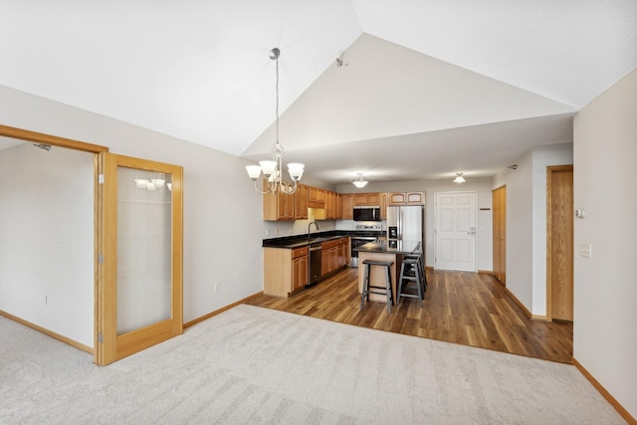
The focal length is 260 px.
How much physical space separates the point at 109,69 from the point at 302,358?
10.4ft

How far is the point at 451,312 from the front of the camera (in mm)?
3779

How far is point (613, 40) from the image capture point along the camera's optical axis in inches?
67.0

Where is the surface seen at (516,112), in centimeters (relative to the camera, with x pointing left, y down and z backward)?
(-191, -96, -248)

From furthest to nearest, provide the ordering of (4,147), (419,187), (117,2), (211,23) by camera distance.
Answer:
(419,187), (4,147), (211,23), (117,2)

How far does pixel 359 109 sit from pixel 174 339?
351cm

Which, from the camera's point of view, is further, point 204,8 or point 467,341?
point 467,341

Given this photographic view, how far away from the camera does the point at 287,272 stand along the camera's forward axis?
4520 millimetres

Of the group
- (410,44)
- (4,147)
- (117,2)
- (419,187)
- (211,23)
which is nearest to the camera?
(117,2)

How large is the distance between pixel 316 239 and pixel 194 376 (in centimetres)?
414

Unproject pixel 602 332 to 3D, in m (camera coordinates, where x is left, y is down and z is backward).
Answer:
(-2.30, 0.98, -2.07)

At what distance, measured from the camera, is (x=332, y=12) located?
8.41 ft

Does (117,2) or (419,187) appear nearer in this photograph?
(117,2)

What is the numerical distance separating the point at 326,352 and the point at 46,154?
4075mm

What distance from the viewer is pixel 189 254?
3.39m

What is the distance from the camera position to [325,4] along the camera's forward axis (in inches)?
97.0

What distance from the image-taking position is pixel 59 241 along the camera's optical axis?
300 centimetres

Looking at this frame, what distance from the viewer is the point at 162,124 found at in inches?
117

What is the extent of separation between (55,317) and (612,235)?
220 inches

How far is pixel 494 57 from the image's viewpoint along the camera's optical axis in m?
2.28

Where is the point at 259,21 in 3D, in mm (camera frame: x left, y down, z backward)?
(558, -1801, -2414)

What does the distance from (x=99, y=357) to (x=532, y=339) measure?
461 cm

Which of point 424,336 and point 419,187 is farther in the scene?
point 419,187
